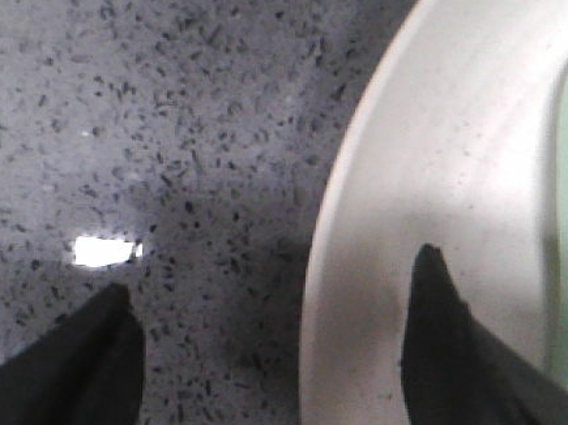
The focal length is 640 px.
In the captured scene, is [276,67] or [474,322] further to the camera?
[276,67]

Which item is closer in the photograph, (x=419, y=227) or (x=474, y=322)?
(x=474, y=322)

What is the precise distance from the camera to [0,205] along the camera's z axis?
0.465 feet

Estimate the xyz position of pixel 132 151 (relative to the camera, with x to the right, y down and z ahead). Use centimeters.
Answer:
(-3.3, -1.3, 14.1)

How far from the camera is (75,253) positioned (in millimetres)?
143

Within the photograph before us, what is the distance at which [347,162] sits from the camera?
11.5cm

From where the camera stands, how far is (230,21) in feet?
0.45

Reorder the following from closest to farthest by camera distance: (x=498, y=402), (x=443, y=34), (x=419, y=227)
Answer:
1. (x=498, y=402)
2. (x=443, y=34)
3. (x=419, y=227)

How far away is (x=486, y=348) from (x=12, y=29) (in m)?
0.12

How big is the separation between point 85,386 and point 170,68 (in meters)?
0.07

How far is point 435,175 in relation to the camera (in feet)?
0.45

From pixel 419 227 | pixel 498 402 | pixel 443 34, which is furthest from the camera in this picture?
pixel 419 227

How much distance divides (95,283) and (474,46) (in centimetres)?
9.5

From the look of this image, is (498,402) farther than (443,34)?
No

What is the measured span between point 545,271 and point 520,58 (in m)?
0.05

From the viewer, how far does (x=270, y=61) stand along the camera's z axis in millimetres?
139

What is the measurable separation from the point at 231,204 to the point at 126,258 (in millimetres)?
26

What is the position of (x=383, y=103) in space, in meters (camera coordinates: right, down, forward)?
(0.018, -0.020, 0.115)

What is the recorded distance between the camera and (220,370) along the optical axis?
0.14m

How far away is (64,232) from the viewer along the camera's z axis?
142 mm

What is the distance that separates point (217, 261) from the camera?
0.14m

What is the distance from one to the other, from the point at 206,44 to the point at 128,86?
0.02 metres

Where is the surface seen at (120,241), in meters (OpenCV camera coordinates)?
(-0.036, 0.006, 0.142)
